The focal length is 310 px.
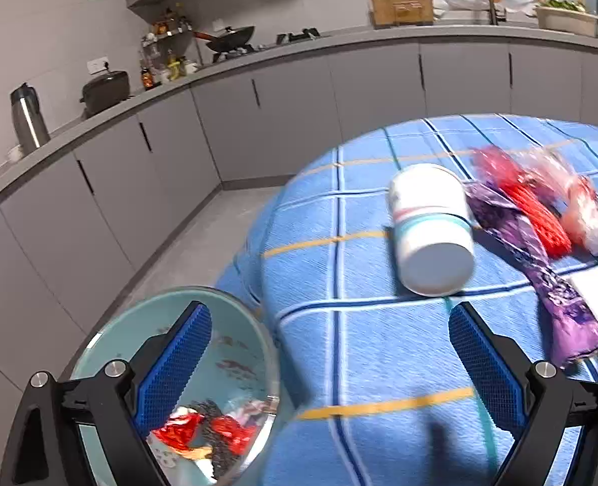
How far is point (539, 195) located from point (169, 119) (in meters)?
1.627

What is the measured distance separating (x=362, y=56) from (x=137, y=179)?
1178 mm

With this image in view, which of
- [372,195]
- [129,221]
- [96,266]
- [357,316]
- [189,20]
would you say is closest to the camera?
[357,316]

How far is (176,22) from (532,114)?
2.305 m

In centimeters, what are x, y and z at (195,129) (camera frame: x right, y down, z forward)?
(-60.9, -63.8, 164.3)

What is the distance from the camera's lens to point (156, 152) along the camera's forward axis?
1381 mm

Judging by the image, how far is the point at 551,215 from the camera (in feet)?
0.670

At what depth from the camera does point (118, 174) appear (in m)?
1.184

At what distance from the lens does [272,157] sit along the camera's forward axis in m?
1.693

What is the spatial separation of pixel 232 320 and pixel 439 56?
1.369 meters

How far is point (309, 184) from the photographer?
0.382 meters

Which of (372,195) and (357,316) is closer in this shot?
(357,316)

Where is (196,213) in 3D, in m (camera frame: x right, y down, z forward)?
(-0.594, -0.163, 1.717)

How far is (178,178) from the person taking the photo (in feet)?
5.095

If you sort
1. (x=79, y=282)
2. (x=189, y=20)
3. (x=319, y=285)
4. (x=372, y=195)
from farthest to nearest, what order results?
1. (x=189, y=20)
2. (x=79, y=282)
3. (x=372, y=195)
4. (x=319, y=285)

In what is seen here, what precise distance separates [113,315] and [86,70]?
4.740 ft

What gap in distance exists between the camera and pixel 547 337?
14.5cm

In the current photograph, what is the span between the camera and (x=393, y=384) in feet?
0.509

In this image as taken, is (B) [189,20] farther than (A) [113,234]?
Yes

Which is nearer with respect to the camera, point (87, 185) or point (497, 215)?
point (497, 215)

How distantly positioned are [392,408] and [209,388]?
0.299 metres

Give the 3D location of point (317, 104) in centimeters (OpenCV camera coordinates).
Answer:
(8.4, -67.9, 141.9)

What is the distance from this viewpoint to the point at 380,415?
0.472ft
